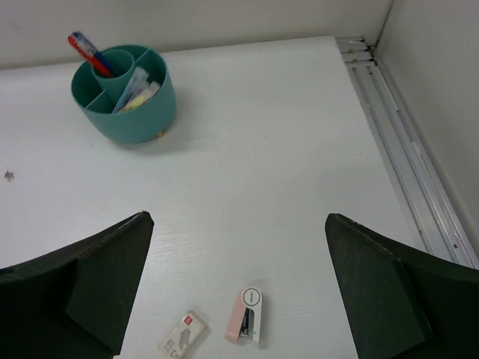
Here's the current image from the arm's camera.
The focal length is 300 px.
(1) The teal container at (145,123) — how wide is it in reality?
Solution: Something like 0.140 m.
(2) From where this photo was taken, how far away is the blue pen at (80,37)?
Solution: Roughly 0.401 m.
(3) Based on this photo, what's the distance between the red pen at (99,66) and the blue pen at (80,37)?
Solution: They're about 0.043 m apart.
